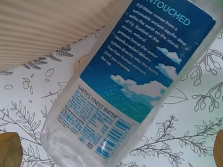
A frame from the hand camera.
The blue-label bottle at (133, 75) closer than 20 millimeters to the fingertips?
No.

